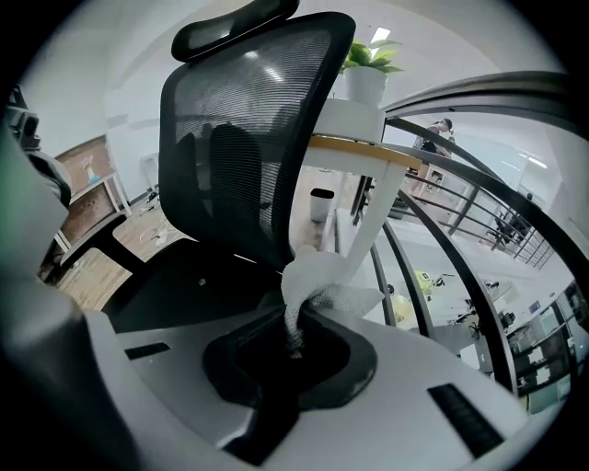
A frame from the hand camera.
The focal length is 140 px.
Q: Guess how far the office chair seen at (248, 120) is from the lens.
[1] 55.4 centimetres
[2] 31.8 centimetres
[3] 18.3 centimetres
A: [3] 18.3 centimetres
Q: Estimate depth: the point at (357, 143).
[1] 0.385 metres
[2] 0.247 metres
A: [2] 0.247 metres
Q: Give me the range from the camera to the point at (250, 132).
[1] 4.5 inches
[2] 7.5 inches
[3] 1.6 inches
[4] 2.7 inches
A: [2] 7.5 inches
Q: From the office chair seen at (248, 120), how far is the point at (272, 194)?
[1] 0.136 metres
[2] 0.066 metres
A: [1] 0.136 metres
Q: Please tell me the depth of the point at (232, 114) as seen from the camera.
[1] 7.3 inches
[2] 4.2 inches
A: [1] 7.3 inches
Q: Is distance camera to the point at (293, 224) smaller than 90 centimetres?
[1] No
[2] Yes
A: [1] No
